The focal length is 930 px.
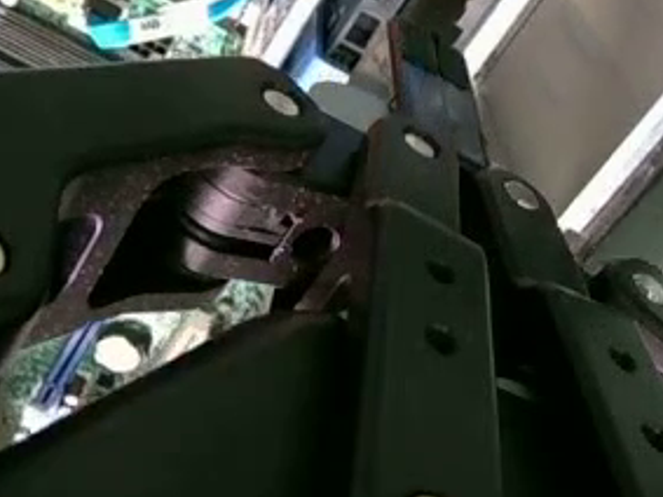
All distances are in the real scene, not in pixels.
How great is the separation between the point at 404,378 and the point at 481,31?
144 mm

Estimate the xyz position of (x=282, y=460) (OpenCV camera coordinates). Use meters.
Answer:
(-0.004, 0.017, 0.076)

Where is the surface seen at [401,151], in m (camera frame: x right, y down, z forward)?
(0.009, -0.013, 0.118)

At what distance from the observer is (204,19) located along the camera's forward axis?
0.962 feet

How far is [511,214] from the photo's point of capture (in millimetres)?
124

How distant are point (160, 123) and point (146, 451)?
0.039 m

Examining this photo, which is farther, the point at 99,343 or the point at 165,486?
the point at 99,343

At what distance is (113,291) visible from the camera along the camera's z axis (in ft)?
0.344

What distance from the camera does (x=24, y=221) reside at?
0.254ft

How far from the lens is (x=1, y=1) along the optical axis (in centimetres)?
33.3

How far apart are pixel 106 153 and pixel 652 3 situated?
0.222 meters

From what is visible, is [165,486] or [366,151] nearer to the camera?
[165,486]

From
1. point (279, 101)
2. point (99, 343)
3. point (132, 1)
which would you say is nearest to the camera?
point (279, 101)

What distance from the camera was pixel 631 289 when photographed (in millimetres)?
123

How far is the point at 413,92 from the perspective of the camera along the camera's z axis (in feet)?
0.462

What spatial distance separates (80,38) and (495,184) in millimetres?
258

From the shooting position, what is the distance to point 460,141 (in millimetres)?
137

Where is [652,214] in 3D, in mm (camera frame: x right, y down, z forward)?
(74, -8, 212)

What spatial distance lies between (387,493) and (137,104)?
0.051 meters

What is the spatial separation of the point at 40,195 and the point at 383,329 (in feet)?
0.105

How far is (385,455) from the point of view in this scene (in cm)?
7.1

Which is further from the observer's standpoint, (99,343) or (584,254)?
(99,343)

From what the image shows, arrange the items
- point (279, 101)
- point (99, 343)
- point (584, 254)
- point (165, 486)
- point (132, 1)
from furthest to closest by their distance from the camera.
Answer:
point (99, 343) > point (132, 1) > point (584, 254) > point (279, 101) > point (165, 486)
